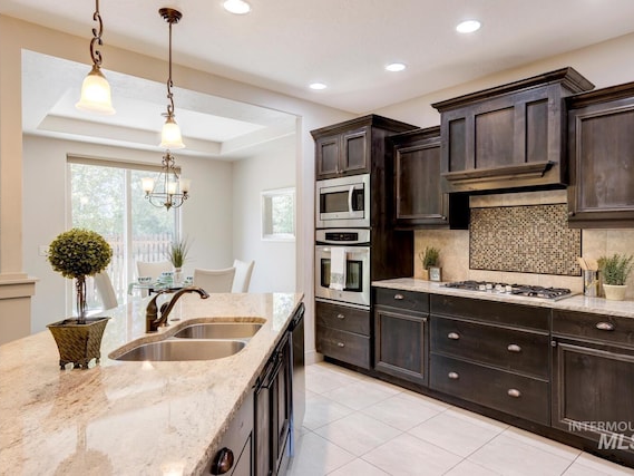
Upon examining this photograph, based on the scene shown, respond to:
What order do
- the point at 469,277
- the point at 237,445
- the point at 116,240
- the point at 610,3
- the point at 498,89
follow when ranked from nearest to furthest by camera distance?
the point at 237,445 < the point at 610,3 < the point at 498,89 < the point at 469,277 < the point at 116,240

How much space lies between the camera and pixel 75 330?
4.41ft

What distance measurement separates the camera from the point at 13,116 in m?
2.58

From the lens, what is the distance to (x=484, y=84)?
11.6 feet

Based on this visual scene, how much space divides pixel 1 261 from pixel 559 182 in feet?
11.9

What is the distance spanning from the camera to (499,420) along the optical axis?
9.51 feet

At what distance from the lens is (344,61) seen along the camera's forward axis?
3243 millimetres

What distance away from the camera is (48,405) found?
3.55 feet

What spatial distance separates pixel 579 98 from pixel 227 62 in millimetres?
2584

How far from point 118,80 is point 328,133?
1.90 m

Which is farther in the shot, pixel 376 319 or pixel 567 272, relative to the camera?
pixel 376 319

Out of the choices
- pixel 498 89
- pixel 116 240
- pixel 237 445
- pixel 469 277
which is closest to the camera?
pixel 237 445

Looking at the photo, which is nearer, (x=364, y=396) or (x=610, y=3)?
(x=610, y=3)

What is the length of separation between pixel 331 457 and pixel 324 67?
2.90m

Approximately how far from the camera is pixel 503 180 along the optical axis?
2967 mm

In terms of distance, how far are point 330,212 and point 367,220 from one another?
499mm

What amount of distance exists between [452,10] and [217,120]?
3559 mm

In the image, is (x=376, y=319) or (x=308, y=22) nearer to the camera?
(x=308, y=22)

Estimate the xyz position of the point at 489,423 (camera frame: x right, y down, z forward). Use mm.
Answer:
(1246, 1333, 2888)

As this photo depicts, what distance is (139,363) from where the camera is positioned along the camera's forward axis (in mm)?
1432

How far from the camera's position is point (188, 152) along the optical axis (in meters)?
6.41

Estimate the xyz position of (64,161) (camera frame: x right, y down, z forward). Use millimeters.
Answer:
(-3410, -1037, 5482)

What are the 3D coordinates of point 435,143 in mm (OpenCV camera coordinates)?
(1034, -828, 3508)
